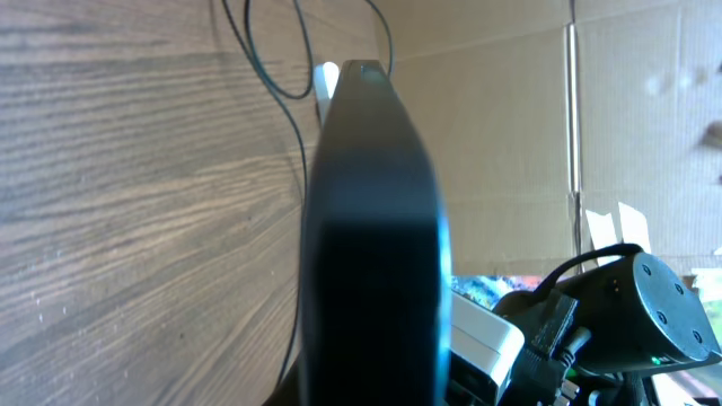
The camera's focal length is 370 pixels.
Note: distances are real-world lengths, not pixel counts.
**Q: distance between point (132, 235) and point (322, 103)? No need to be exact. Say it as you would aloud.**
fifteen inches

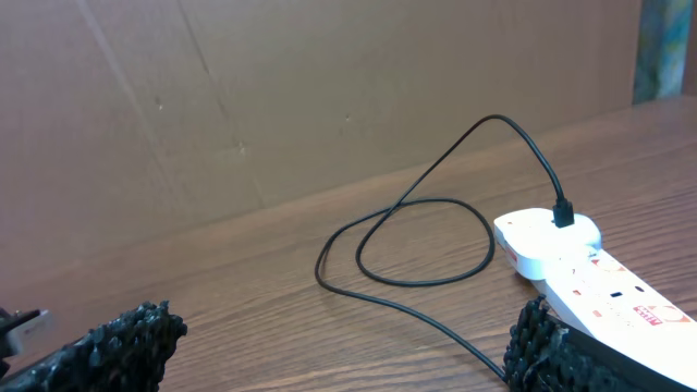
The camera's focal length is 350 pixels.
**Q: distance between point (164, 110) and point (416, 108)? No need to be exact. Say it as you would aloud.**
sixteen inches

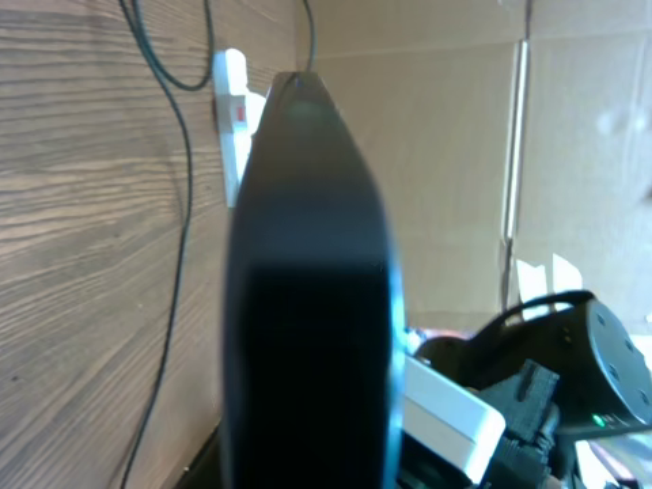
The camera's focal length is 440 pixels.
**Q: distance between point (4, 182) and point (406, 33)? No need to be exact. Say it as you would aloud.**
thirty-two inches

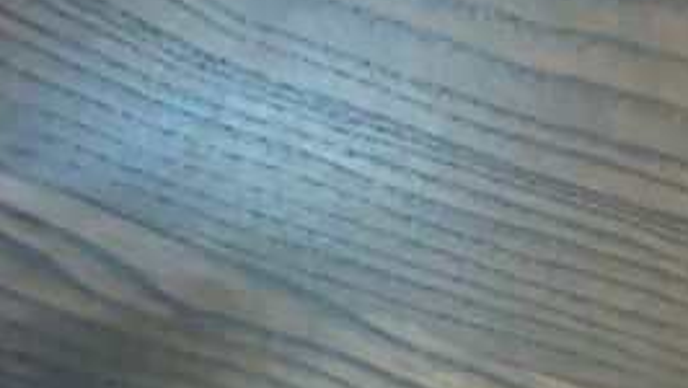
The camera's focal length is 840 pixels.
**Q: distance between point (319, 53) and point (265, 133)? No need to be exact. Say it as you would aloud.**
one inch

